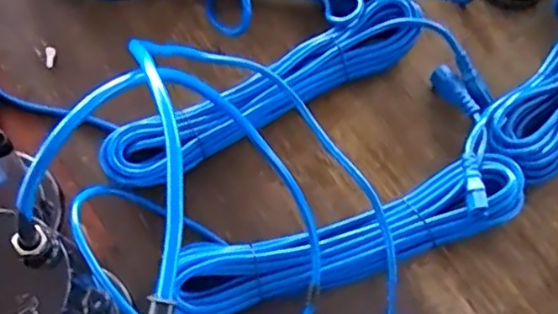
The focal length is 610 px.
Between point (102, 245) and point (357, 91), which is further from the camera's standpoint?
point (357, 91)

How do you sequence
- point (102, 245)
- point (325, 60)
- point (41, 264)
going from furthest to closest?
point (325, 60) > point (102, 245) > point (41, 264)

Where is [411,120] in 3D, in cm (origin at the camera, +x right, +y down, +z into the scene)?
(14.0, -3.7, 66.5)

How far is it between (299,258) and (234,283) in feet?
0.210

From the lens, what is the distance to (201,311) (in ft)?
1.753

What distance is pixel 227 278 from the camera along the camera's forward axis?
1.788 ft

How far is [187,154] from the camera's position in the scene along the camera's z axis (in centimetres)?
58.5

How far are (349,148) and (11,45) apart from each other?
37.7 centimetres

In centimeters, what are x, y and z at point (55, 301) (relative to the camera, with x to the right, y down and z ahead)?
(-12.8, 8.3, 33.7)

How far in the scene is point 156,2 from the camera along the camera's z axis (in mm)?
684

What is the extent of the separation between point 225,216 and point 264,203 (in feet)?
0.138

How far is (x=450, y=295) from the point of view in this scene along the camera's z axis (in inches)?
23.57

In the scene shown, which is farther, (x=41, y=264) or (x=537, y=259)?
(x=537, y=259)

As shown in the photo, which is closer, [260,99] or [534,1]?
[260,99]

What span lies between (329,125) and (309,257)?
0.159 m

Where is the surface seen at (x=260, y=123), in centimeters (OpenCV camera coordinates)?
(-2.0, -3.3, 62.3)

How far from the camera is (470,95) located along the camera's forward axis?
0.651 m

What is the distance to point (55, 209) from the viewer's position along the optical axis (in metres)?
0.558

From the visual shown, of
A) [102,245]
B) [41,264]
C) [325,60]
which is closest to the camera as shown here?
[41,264]

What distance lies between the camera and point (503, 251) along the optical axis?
62.6 centimetres

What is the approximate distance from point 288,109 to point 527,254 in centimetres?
28.1

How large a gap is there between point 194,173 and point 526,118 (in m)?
0.341

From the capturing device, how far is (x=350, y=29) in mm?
641
